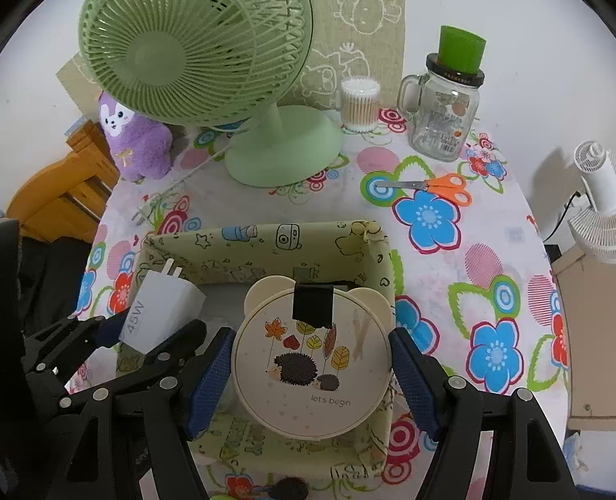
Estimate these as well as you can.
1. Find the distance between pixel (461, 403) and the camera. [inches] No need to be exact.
2
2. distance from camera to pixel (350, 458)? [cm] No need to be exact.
11
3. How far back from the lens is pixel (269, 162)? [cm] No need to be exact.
31
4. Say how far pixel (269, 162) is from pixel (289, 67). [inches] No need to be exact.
6
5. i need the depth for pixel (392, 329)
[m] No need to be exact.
0.11
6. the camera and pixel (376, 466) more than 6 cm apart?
yes
